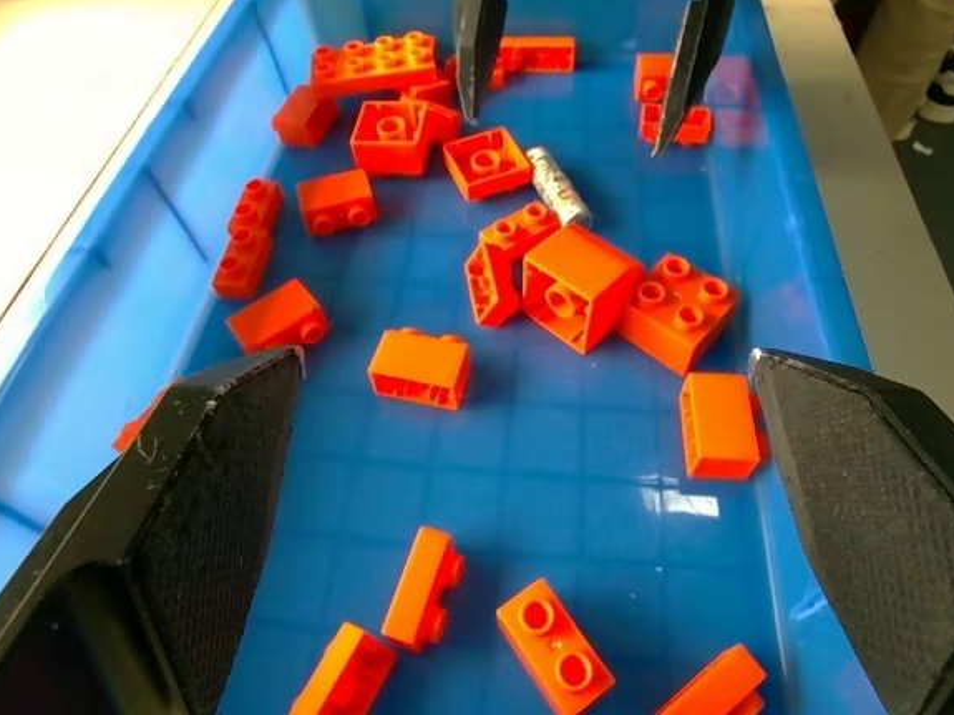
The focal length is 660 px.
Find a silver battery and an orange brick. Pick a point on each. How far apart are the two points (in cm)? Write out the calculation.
Silver battery: pixel (553, 183), depth ~ 26.3 cm
Orange brick: pixel (548, 644), depth ~ 16.0 cm
Offset in the image plane ~ 13.6 cm
Depth offset = 26.3 - 16.0 = 10.3 cm
Distance = sqrt(offset in the image plane**2 + depth offset**2) = sqrt(13.6**2 + 10.3**2) = 17.1 cm
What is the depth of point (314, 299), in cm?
23.2
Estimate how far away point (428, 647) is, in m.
0.177
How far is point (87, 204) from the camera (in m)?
0.291
